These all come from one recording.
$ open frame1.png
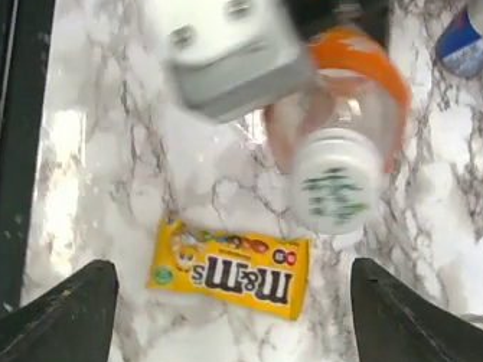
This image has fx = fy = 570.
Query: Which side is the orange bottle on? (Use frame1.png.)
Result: right
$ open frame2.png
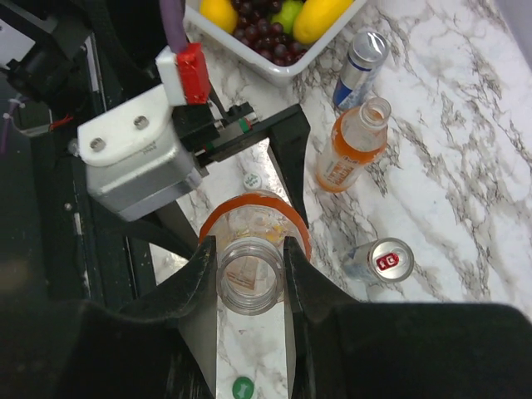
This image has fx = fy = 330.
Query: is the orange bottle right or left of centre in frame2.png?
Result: right
